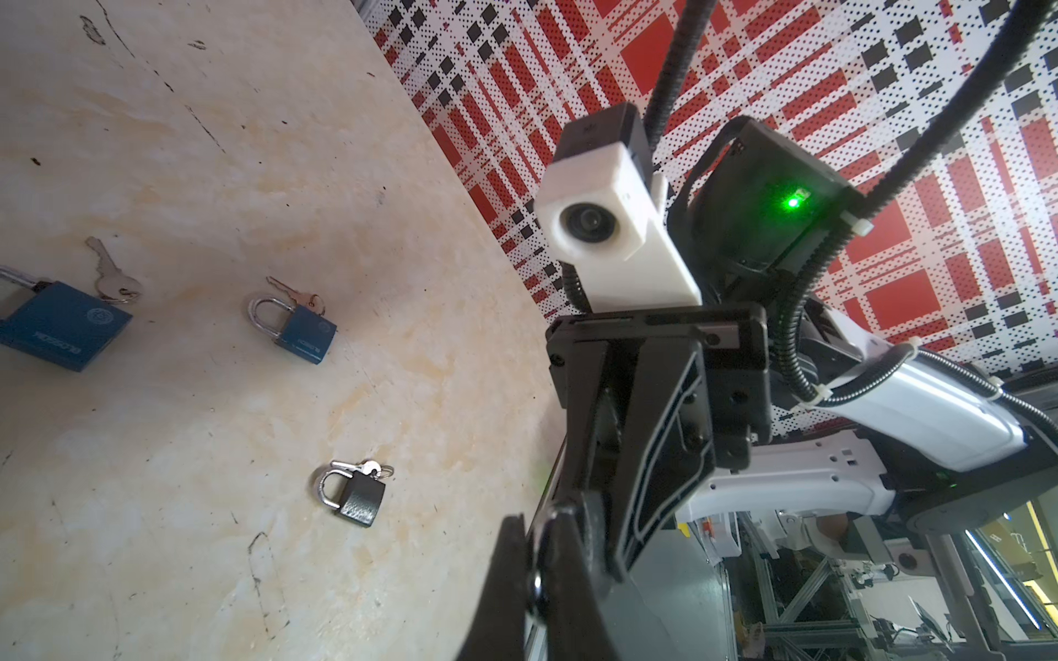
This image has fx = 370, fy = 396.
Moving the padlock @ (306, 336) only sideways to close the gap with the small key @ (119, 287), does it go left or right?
left
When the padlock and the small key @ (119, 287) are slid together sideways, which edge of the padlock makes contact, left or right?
left
